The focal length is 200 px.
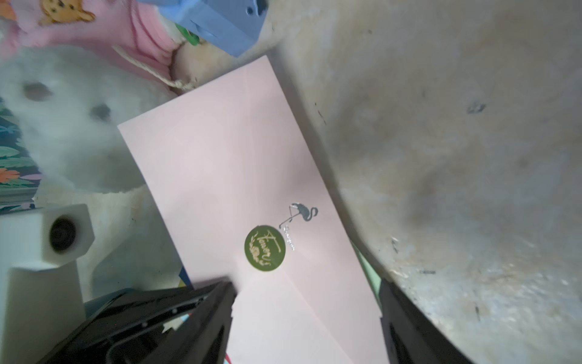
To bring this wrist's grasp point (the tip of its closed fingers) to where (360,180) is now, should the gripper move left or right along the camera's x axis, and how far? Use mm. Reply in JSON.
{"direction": "right", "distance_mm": 40}

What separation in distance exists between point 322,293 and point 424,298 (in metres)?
0.060

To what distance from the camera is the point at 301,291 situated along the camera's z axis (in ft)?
0.445

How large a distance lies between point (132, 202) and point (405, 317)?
1.173 ft

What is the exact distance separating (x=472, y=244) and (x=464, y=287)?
0.075 ft

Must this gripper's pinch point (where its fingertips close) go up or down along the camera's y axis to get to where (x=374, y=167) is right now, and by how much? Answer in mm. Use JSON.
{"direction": "up", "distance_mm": 57}

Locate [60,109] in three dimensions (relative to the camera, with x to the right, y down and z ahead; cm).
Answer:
(-16.9, -4.5, 14.4)

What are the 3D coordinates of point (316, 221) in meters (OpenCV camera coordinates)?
(0.011, 0.028, 0.137)

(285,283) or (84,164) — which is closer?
(285,283)

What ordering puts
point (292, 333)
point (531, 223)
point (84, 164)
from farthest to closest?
point (84, 164), point (292, 333), point (531, 223)

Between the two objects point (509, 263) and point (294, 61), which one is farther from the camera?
point (294, 61)

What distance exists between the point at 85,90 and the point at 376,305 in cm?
24.9

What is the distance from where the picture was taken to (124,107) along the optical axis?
0.549 ft

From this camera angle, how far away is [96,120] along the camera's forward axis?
158mm

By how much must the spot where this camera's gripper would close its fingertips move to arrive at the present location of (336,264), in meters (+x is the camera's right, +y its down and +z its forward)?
(0.024, 0.003, 0.040)

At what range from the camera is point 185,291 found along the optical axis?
0.142 m

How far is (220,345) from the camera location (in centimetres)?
9.8

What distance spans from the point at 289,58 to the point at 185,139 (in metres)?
0.095

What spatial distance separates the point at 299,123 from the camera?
156 mm

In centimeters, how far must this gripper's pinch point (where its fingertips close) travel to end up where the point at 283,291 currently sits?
4.7

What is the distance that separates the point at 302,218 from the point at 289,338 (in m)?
0.075

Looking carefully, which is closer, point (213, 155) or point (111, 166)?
point (213, 155)

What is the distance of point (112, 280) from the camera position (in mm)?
346

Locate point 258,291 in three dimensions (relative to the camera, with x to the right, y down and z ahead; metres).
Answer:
(-0.028, 0.071, 0.137)

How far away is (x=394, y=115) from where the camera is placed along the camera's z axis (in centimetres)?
12.3

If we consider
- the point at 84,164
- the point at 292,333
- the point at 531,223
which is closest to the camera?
the point at 531,223

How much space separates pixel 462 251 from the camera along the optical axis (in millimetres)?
110
